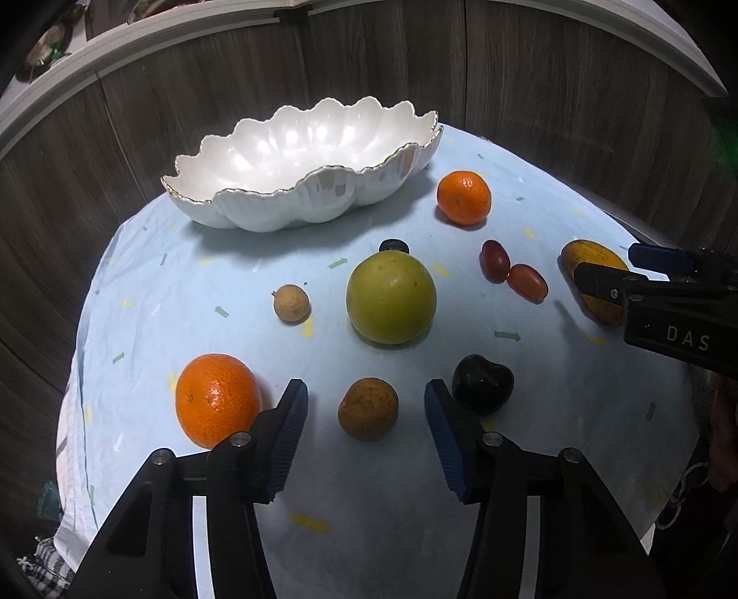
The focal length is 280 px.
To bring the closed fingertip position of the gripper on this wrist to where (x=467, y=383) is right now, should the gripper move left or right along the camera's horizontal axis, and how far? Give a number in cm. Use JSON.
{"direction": "right", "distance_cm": 4.5}

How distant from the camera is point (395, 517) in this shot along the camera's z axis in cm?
9.7

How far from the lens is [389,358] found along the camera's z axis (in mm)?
148

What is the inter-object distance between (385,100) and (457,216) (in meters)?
0.430

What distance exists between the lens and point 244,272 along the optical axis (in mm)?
202

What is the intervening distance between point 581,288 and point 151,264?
357mm

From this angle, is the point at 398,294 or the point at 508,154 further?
the point at 508,154

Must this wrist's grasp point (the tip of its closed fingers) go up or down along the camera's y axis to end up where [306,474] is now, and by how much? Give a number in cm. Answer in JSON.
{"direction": "down", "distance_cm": 3.9}

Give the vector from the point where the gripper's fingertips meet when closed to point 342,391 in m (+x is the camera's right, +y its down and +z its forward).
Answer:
(-0.012, 0.005, 0.008)

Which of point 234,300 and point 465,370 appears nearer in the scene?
point 465,370

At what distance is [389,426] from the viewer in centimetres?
11.3

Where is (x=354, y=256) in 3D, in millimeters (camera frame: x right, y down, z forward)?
(-8, -40, 201)

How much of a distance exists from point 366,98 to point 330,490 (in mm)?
410

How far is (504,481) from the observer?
0.057 metres

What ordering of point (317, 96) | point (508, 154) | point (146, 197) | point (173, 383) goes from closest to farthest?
point (173, 383) < point (508, 154) < point (146, 197) < point (317, 96)

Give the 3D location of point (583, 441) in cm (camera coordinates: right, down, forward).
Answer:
(11.2, 6.6, 10.2)

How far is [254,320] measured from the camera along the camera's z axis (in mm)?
172

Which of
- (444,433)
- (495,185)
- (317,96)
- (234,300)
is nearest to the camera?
(444,433)

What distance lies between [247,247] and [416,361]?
0.168 metres

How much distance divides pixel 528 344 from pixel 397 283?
0.086 meters

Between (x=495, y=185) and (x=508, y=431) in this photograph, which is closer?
(x=508, y=431)

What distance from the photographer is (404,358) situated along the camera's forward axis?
14.7 cm

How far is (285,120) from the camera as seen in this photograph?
317mm

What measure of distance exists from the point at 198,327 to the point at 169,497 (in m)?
0.144

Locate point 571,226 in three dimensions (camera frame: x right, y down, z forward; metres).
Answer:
(0.193, -0.081, 0.206)

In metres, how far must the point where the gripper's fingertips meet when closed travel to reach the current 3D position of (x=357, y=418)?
0.022

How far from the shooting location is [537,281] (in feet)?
0.510
